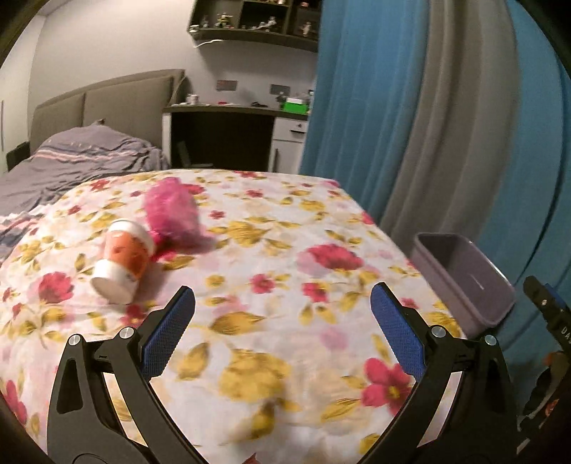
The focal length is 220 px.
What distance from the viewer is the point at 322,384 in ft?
0.528

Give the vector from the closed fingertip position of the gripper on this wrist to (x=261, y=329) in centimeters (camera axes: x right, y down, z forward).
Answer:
(-2.2, 7.1, 7.7)

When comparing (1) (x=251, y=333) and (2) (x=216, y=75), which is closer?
(1) (x=251, y=333)

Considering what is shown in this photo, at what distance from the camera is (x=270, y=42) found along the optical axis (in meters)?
1.306

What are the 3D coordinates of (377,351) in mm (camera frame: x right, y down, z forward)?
(105, 137, 195)

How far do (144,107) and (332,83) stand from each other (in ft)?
4.361

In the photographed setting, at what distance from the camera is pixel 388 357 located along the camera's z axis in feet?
0.615

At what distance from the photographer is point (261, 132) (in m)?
1.349

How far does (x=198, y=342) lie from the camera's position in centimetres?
18.0

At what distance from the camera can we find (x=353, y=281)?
0.947ft

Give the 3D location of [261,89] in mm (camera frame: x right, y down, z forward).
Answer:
(-184, -1192, 1594)

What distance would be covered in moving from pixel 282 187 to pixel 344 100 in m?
0.634

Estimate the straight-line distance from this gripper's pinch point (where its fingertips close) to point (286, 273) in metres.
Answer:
0.158

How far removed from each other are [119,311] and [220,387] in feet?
0.465

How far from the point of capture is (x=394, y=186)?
58.0 cm

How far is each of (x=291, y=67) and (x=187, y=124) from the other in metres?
1.013

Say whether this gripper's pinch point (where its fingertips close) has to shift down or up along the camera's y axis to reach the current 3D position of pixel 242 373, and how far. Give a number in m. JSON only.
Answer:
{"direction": "down", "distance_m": 0.097}

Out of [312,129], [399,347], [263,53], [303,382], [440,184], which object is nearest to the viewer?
[399,347]

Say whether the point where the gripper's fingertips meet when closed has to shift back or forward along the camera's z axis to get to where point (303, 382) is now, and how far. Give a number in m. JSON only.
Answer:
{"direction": "forward", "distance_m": 0.032}

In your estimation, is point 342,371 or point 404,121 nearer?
point 342,371

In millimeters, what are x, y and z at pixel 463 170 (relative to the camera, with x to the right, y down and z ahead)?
(425, -135, 366)

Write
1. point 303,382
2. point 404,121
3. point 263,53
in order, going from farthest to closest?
1. point 263,53
2. point 404,121
3. point 303,382

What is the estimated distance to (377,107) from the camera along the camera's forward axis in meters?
0.614

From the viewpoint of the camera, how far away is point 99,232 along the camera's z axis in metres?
0.277

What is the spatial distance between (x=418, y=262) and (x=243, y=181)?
0.440 meters

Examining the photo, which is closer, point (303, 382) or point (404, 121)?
point (303, 382)

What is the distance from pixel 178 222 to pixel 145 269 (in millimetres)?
80
